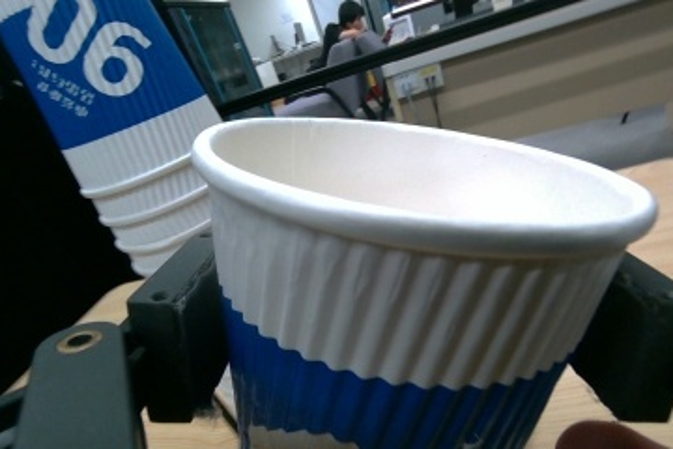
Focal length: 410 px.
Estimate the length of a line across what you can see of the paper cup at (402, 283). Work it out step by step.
Actual size ≈ 6.0 cm
Opposite edges: (219, 283), (608, 283)
Apparent size = 608 - 219 = 389 px
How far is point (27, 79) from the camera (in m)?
0.171
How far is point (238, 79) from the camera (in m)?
1.796
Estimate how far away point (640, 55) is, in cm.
133.0
